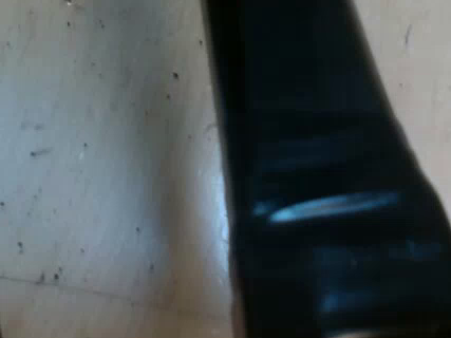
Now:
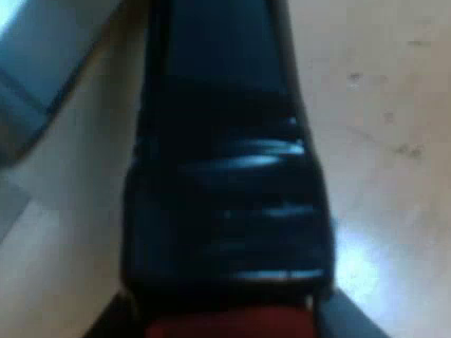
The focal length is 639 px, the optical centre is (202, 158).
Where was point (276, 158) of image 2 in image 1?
moved
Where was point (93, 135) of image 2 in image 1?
out of view
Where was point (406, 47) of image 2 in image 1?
[20, 163]
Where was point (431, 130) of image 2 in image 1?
[66, 249]
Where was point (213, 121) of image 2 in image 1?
moved
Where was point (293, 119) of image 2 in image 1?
moved
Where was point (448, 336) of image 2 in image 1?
out of view
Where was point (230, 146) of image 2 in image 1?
moved
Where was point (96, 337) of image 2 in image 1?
on the gripper
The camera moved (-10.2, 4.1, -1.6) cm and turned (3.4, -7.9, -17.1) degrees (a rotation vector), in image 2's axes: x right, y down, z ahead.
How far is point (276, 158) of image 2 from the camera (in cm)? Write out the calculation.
Same point in image 1: it moved, so can't triangulate
Estimated depth ≈ 8.4 cm
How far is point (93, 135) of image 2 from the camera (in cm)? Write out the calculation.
Same point in image 1: out of view, so can't triangulate
Estimated depth ≈ 22.1 cm
